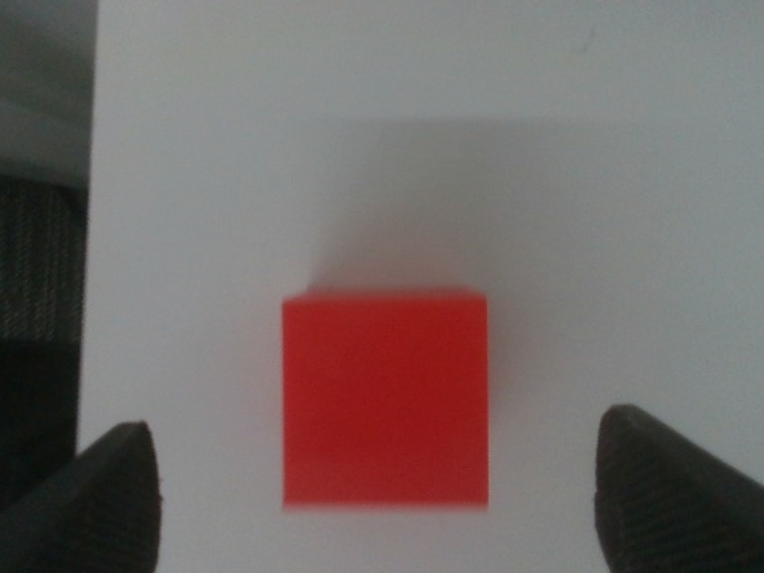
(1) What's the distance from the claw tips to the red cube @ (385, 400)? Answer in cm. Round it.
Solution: 5cm
